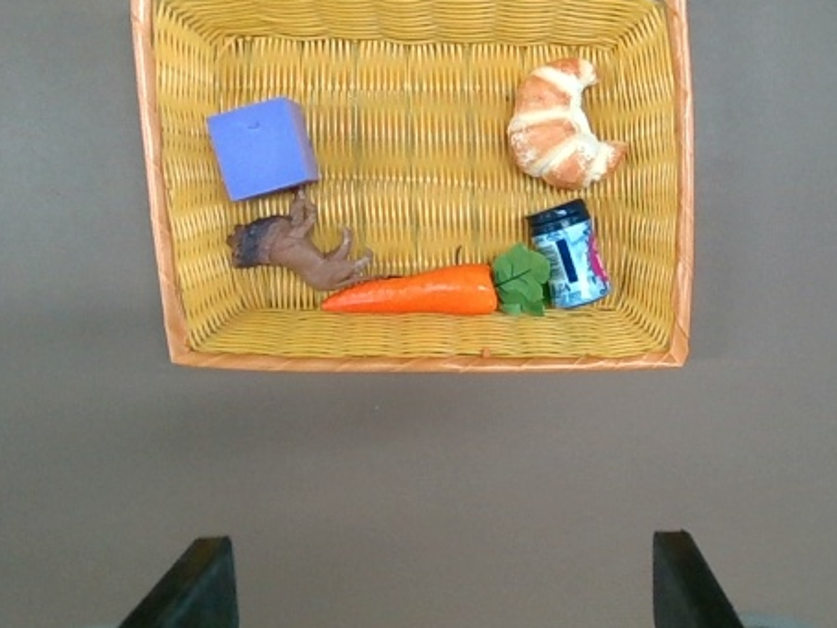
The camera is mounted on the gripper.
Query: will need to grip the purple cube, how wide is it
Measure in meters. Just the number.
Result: 0.064
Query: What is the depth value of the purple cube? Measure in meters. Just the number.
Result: 0.504
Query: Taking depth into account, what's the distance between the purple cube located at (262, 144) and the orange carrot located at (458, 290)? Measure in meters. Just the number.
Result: 0.179
